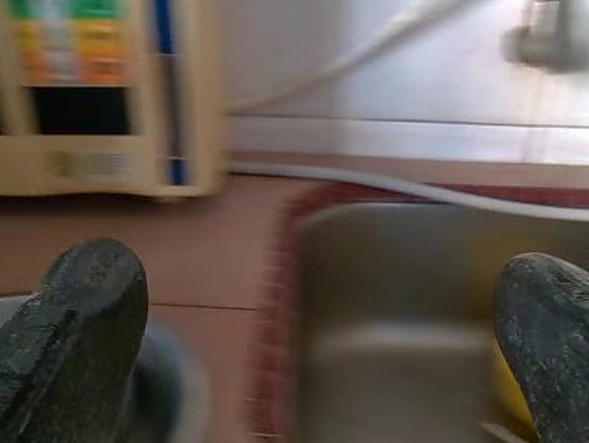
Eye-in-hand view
Input: What's the z-distance of the spot at pixel 433,338 from the camera? Measure in inches. Answer in a sentence.
Output: The spot at pixel 433,338 is at a depth of 20.3 inches.
Input: If I'm looking through this camera, how far away is the spot at pixel 125,18? Measure in inches. Answer in a sentence.
Output: Seen from the camera, the spot at pixel 125,18 lies at a depth of 13.6 inches.
Input: Okay, the spot at pixel 200,126 versus the spot at pixel 322,98: which one's closer to the camera? Answer in a sentence.
Output: Looking at the spot at pixel 200,126 and the spot at pixel 322,98, what sits nearer the lens is the spot at pixel 200,126.
Input: the depth at the spot at pixel 8,140? Measure in inches. Answer in a sentence.
Output: The camera sees the spot at pixel 8,140 at a depth of 14.8 inches.
Input: Judging from the image, how far is the spot at pixel 395,6 from the spot at pixel 62,7? Measure in inches. Answer in a sentence.
Output: The distance of the spot at pixel 395,6 from the spot at pixel 62,7 is about 11.1 inches.
Input: Camera-to-spot at pixel 62,7 range? Measure in inches. Answer in a sentence.
Output: Seen from the camera, the spot at pixel 62,7 lies at a depth of 13.5 inches.
Input: Please tell me the depth of the spot at pixel 395,6 as seen from the camera. Measure in inches. Answer in a sentence.
Output: In this image, the depth of the spot at pixel 395,6 is roughly 19.4 inches.
Input: Calculate the distance from the spot at pixel 433,338 to the spot at pixel 200,126. Measure in inches. Answer in a sentence.
Output: A string stretched from the spot at pixel 433,338 to the spot at pixel 200,126 would measure 11.5 inches.
